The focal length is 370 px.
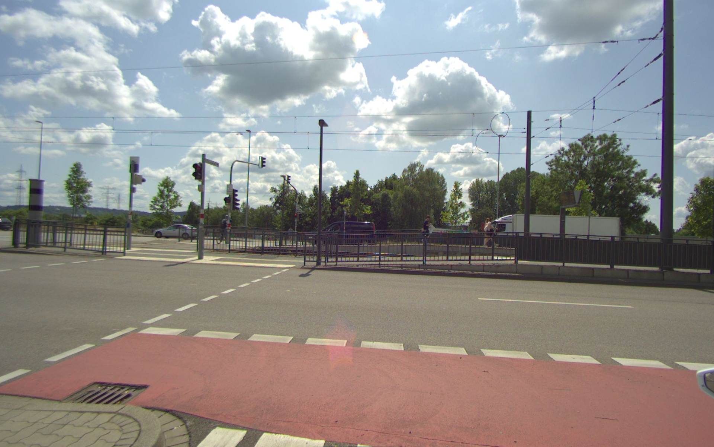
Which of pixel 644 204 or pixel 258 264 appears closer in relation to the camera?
pixel 258 264

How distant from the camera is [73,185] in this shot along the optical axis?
4384cm

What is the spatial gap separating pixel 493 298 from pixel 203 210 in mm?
9841

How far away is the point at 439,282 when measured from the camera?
31.0 feet

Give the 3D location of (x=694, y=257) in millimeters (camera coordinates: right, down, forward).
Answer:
(10122, 913, 11087)

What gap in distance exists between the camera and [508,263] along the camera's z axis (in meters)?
11.3

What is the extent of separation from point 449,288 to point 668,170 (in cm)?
867

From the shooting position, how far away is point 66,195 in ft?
145

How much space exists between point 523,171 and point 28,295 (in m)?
24.0

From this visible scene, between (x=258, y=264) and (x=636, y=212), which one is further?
(x=636, y=212)

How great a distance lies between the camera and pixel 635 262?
11.1 meters

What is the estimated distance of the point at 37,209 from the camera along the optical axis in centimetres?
1385

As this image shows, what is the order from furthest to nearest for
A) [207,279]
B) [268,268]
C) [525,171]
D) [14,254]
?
[525,171] → [14,254] → [268,268] → [207,279]

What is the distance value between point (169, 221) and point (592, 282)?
149 ft

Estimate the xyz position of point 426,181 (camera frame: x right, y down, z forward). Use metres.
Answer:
(12.20, -7.85, 66.94)

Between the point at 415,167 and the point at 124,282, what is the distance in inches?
2540

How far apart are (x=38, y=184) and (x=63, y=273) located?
25.5 ft

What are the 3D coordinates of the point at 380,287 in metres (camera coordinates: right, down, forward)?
(0.47, 1.34, 8.28)

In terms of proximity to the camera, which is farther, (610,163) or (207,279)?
(610,163)

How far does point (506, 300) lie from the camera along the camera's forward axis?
7347 millimetres

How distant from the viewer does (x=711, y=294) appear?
904 centimetres

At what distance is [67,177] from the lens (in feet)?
143

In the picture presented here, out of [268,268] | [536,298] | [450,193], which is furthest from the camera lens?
[450,193]
